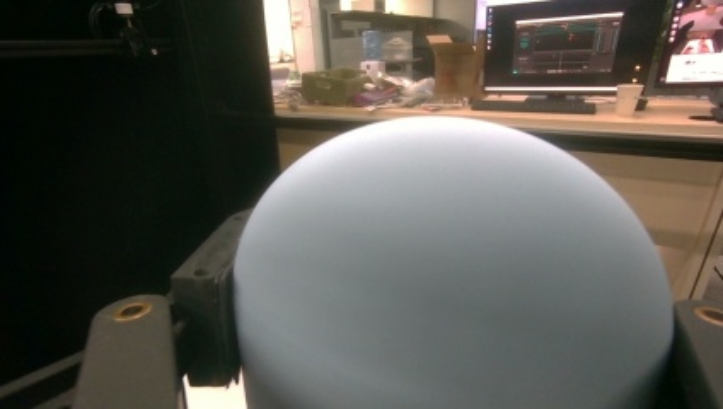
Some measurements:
Question: Not the pixel distance, the real one: how far is the blue brush at (452, 273) from the surface at (647, 53)?
Answer: 5.7 feet

Question: Not the pixel distance, the real one: how far is the surface at (548, 28) from the surface at (227, 120)?
Answer: 4.2 feet

Question: Not the pixel distance, the real one: how far is the surface at (422, 57) from the surface at (652, 77)?
Answer: 3.6 feet

Question: Not the pixel distance, the real one: how far is the surface at (121, 167) from the surface at (167, 121)?
Answer: 0.7 feet

Question: What's the camera-distance offset of the surface at (652, 77) beyond the blue brush at (452, 273)?
Answer: 4.3 feet

Question: At what distance from the camera does the surface at (121, 167) appear?
Answer: 3.7 feet

